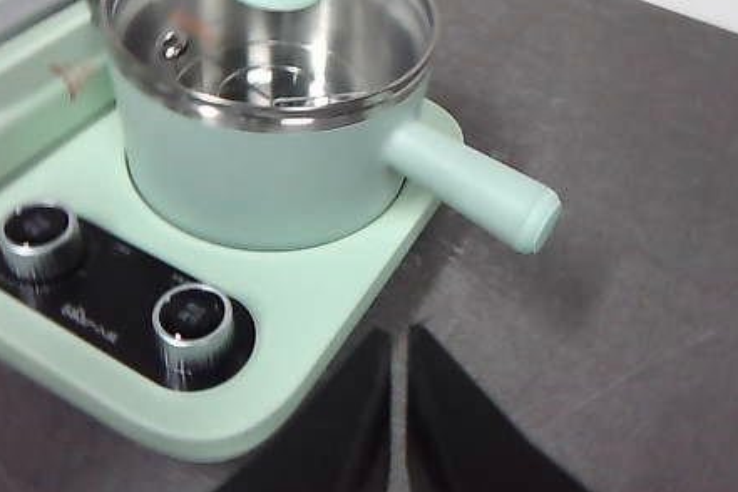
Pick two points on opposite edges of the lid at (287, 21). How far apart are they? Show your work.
Real size: about 15.6 cm
Edges: (104, 21), (434, 21)
Size in pixels = 434 - 104 = 330 px
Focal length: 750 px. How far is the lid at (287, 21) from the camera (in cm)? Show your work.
Distance = focal length * real size / size in pixels = 750 * 15.6 / 330 = 35.5 cm
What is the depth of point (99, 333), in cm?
32.6
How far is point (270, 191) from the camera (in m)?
0.343
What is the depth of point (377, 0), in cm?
39.9
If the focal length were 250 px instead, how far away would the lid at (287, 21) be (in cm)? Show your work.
Distance = focal length * real size / size in pixels = 250 * 15.6 / 330 = 11.8 cm
